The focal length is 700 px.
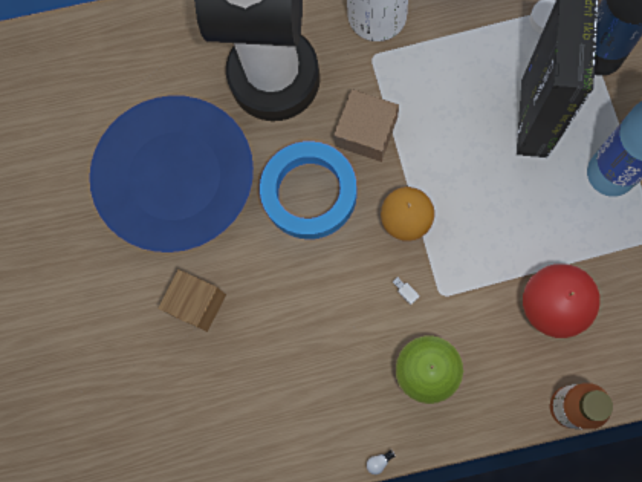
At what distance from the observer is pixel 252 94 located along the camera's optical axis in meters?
0.847

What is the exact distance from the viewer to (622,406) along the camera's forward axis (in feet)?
2.487

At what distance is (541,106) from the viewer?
71.3 cm

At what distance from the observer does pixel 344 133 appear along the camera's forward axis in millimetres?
825

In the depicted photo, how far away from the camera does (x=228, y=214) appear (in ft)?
2.737

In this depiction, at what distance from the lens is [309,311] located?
81.3 cm

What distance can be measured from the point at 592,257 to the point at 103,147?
598 millimetres

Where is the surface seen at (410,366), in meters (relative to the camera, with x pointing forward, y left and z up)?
(0.726, -0.095, -0.133)

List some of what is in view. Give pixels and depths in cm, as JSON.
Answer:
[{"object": "box", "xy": [366, 126], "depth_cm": 82.5}, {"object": "bottle", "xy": [581, 406], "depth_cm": 67.3}]

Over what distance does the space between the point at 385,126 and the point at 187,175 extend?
24.6 centimetres

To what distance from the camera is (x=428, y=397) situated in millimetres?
724

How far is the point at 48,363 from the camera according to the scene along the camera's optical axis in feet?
2.694

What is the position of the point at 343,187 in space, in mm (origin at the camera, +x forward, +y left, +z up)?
(822, -26, 62)
